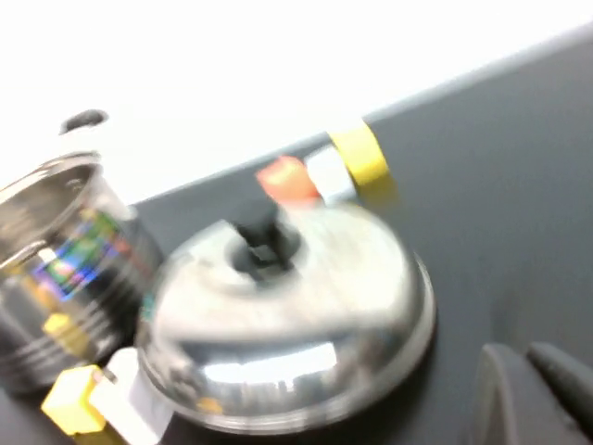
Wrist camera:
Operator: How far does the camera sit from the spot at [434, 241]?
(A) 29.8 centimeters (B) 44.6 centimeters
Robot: B
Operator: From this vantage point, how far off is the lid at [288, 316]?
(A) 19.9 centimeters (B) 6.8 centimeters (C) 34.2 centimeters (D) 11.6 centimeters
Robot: C
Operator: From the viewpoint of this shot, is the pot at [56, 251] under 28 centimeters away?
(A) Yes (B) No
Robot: B
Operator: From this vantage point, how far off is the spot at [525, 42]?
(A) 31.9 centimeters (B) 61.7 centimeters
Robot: B
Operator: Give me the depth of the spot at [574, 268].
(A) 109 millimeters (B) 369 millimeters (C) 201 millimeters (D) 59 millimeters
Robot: B
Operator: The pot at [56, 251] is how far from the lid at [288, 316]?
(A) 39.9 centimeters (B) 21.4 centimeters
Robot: B
